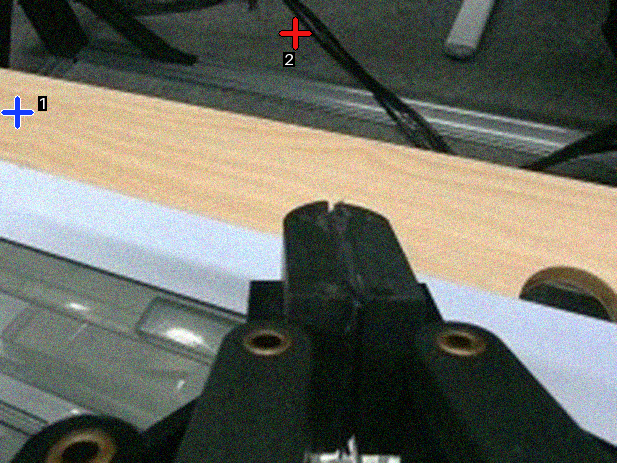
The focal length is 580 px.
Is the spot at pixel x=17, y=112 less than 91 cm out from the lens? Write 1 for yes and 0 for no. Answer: 1
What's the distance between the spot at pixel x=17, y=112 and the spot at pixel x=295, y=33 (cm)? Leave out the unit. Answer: 110.4
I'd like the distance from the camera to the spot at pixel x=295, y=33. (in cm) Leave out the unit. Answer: 144.6
